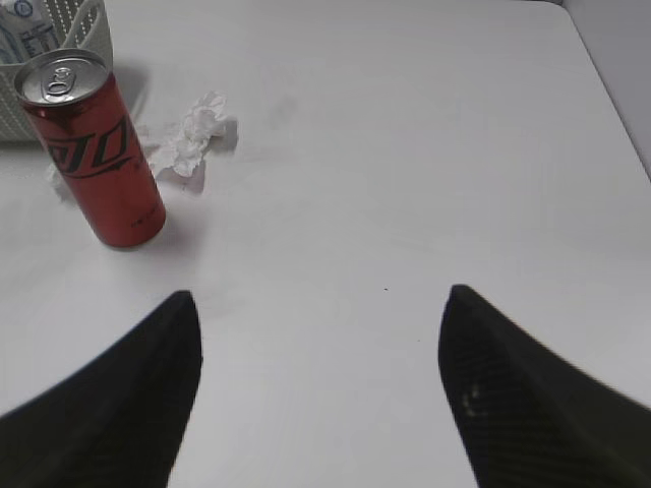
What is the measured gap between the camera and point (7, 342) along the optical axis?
1.108 ft

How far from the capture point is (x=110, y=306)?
355 millimetres

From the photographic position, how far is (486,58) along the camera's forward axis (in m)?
0.552

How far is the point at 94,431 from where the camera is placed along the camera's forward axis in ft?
0.224

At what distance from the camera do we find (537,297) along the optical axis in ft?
1.192

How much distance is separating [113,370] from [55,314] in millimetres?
311

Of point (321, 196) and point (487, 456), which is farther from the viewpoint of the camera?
point (321, 196)

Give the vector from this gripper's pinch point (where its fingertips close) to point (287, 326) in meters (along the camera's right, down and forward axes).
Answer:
(-0.027, 0.045, 0.226)

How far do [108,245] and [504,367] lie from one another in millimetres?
363

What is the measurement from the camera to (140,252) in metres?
0.385

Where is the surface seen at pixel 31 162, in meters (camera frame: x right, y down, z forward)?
(-0.262, -0.056, 0.445)

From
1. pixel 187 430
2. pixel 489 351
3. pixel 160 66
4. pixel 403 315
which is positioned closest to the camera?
pixel 489 351

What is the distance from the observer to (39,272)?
1.223ft

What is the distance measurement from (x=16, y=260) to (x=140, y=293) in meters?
0.103

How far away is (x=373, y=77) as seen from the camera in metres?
0.529

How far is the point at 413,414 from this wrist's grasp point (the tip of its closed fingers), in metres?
0.216

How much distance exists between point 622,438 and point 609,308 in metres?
0.338

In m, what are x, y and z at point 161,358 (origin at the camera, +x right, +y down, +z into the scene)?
(-0.031, 0.025, 0.095)

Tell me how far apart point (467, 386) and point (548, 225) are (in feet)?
1.111

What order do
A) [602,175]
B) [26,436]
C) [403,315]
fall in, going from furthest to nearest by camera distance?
[602,175]
[403,315]
[26,436]

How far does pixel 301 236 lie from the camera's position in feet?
1.302

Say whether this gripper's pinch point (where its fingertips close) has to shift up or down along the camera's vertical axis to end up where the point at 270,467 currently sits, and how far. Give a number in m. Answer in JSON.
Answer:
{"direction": "down", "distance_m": 0.114}

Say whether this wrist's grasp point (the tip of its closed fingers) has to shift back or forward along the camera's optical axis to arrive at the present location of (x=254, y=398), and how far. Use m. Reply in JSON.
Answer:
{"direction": "forward", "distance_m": 0.194}

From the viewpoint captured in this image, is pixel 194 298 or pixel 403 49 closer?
pixel 194 298

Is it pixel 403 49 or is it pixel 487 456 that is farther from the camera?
pixel 403 49

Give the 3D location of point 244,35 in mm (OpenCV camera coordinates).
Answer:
(-95, -219, 576)

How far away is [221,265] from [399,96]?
0.851ft
